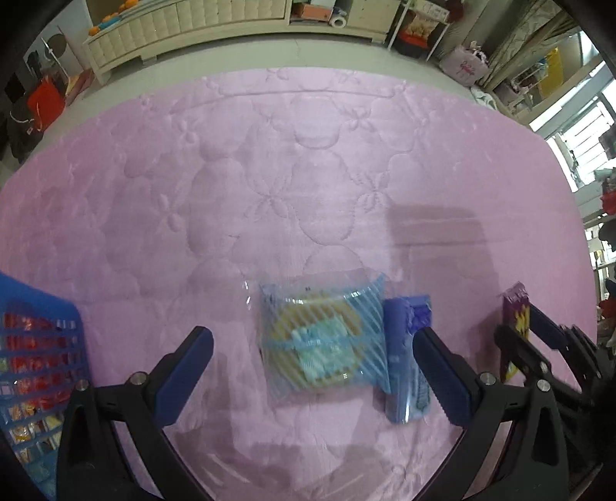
Report the depth value at the spot at <187, 384>. Use cm. Number only. 7.4
Compare the depth of the spot at <407, 66> and the spot at <161, 249>. Which is farther? spot at <407, 66>
How far away does the spot at <511, 256> sit from the point where this was shot (cm)? Number only. 16.5
